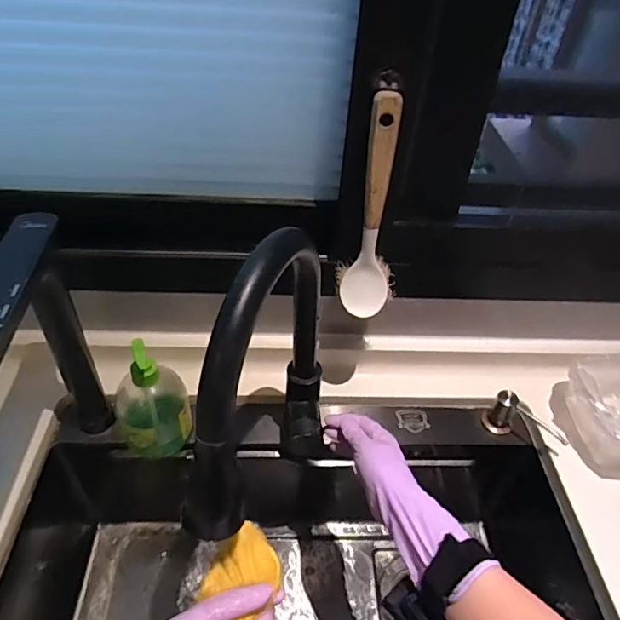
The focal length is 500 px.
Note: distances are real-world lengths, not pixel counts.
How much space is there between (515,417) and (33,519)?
64.4 centimetres

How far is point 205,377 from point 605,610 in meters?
0.51

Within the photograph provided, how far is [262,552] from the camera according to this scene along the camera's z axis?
1.449ft

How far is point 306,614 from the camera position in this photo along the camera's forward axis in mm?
718

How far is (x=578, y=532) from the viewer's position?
1.945 feet

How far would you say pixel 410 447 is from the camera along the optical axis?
69.5cm

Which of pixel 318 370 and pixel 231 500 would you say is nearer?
pixel 231 500

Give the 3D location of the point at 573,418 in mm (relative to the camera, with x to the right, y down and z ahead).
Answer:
(369, 152, 703)

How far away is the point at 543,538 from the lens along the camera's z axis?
0.79m

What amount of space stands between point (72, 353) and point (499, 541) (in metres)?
0.73

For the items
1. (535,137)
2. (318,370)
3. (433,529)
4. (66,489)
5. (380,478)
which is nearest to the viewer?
(433,529)

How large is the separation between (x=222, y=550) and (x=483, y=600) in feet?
0.72

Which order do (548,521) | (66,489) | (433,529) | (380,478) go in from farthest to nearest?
1. (548,521)
2. (66,489)
3. (380,478)
4. (433,529)

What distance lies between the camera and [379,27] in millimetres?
466

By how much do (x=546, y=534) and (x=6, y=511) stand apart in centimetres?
75.8

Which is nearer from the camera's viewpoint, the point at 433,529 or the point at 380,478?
the point at 433,529

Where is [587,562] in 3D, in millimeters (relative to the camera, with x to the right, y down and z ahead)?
(318, 290, 575)

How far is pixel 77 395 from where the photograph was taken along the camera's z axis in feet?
2.02

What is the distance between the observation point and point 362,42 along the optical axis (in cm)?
48.2

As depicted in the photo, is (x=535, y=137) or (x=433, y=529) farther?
(x=535, y=137)

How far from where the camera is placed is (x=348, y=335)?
73.1 cm

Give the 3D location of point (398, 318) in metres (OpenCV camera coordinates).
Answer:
(0.157, 0.014, 0.886)

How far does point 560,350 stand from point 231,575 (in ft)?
1.82
